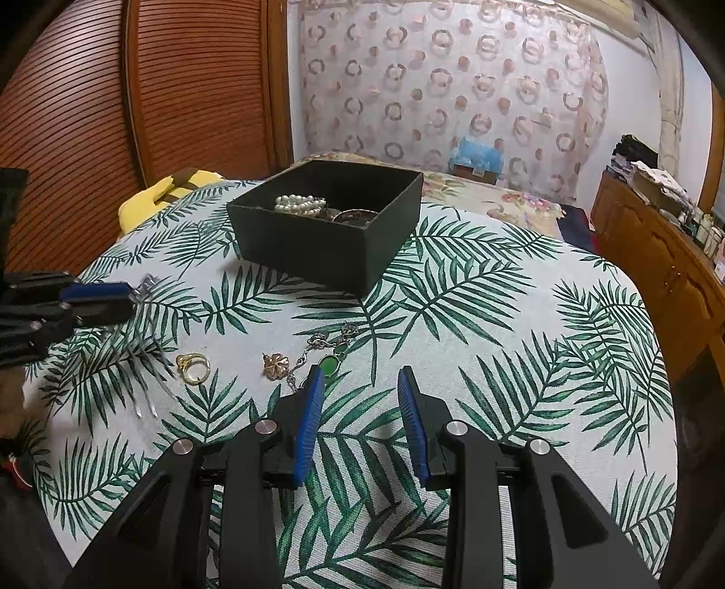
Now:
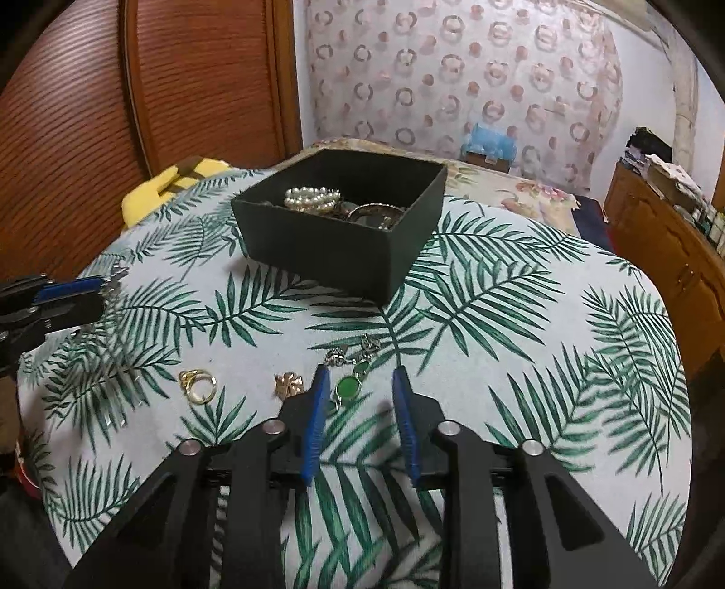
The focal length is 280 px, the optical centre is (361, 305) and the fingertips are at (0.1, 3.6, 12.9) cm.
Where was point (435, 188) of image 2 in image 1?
[410, 194]
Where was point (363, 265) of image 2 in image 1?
[344, 260]
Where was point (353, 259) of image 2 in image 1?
[335, 256]
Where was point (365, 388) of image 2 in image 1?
[344, 367]
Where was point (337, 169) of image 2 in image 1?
[324, 178]
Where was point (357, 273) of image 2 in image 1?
[339, 270]
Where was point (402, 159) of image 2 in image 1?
[383, 168]
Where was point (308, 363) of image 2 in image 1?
[293, 346]
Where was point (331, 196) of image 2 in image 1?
[317, 203]
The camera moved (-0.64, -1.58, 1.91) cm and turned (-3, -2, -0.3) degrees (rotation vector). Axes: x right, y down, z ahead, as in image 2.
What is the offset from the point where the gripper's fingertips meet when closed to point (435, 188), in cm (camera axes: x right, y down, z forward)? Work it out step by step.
Same point in image 1: (410, 194)
Lens distortion: too large to triangulate
Estimated depth ≈ 18.7 cm
Right of the camera ≈ 5.4 cm
Down from the camera ≈ -8.6 cm
Offset = (right, down, depth) - fingertips = (5.4, -8.6, 18.7) - (0.1, 3.6, 12.9) = (5.3, -12.2, 5.8) cm
Would the fingertips close on that exact spot? no
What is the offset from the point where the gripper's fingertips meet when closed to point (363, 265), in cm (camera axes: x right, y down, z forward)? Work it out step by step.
Same point in image 1: (344, 260)
Lens distortion: small
Corrected for the turn = (344, 260) rotated by (3, 2, 0.3) degrees = (354, 245)
Shift in y = 245 - 265 = -20 px
Pixels from centre = 245 - 305 = -60 px
Depth = (focal length · move down - pixels from centre · move ahead) / shift = (280 · (-1.58) - (-60) · 1.91) / (-20) = (-442.4 - (-114.6)) / (-20) = -327.8 / (-20) = 16.4 cm
Right of the camera = (x - centre x) · depth / focal length = (363 - 361) · 16.4 / 280 = 0.1 cm
Down from the camera = (y - centre y) · depth / focal length = (265 - 305) · 16.4 / 280 = -2.3 cm
Offset = (right, down, depth) - fingertips = (0.1, -2.3, 16.4) - (0.1, 3.6, 12.9) = (0.0, -5.9, 3.5) cm
Would the fingertips close on that exact spot? no
